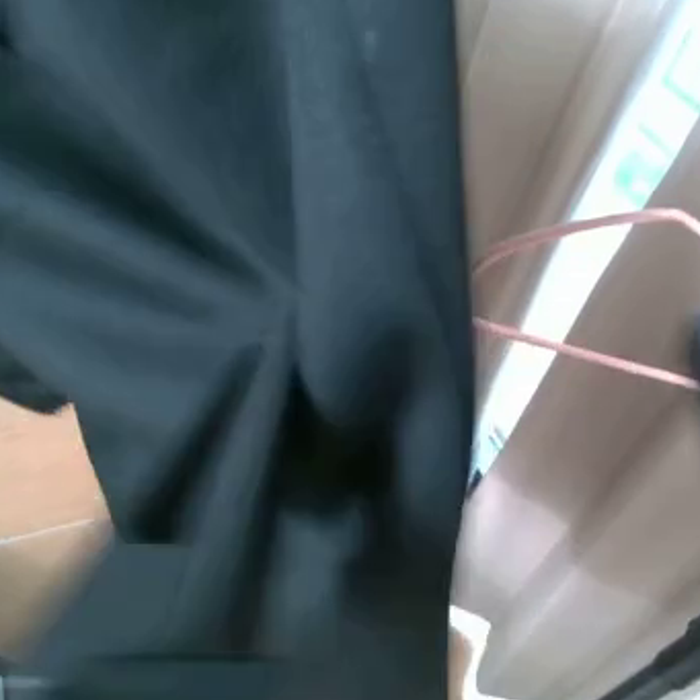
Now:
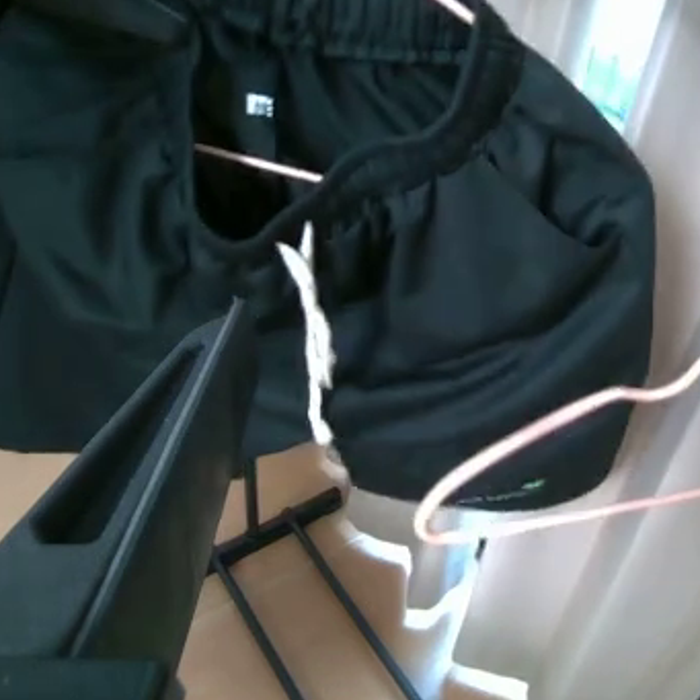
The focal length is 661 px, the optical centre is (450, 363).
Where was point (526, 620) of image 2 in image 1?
[507, 560]
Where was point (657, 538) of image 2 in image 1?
[660, 499]
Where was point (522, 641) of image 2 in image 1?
[499, 579]
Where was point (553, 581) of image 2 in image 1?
[543, 526]
